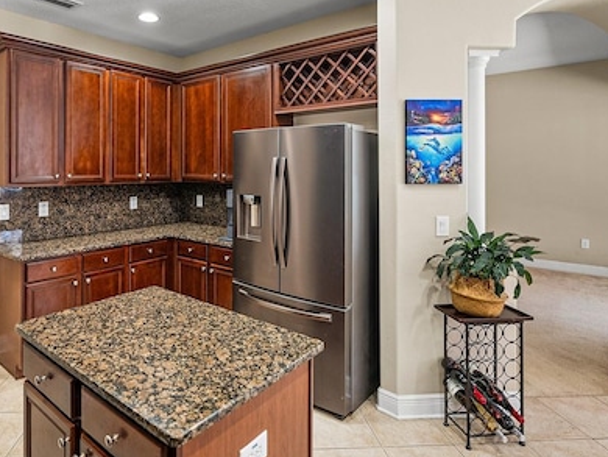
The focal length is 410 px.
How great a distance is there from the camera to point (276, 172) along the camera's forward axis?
280 centimetres

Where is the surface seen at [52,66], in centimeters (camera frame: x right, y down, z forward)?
(-207, -133, 297)

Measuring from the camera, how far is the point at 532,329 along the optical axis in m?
4.64

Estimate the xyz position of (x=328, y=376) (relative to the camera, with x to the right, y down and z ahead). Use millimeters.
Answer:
(116, 926, 2761)

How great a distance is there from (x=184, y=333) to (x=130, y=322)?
25 centimetres

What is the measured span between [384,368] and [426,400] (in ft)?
0.96

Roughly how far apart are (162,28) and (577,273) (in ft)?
22.4

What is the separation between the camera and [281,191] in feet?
9.12

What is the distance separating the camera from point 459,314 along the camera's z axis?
2.63 meters

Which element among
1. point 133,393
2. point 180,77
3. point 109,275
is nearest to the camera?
point 133,393

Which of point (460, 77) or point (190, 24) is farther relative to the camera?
point (190, 24)

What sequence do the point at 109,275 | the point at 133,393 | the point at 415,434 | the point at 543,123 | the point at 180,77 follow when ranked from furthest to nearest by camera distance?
the point at 543,123 > the point at 180,77 > the point at 109,275 > the point at 415,434 > the point at 133,393

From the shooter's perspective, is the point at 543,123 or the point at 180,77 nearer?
the point at 180,77

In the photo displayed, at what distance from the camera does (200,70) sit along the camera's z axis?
386cm

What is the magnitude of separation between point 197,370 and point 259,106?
278 cm

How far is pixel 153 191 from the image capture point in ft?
14.3

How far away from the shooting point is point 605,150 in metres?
6.73

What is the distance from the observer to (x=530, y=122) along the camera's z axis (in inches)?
283

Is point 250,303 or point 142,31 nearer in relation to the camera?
point 250,303

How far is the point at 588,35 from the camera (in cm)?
546

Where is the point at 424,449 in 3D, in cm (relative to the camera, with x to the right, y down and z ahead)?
(62, 121, 253)

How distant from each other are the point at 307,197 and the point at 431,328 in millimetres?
1115

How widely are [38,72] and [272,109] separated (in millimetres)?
1941
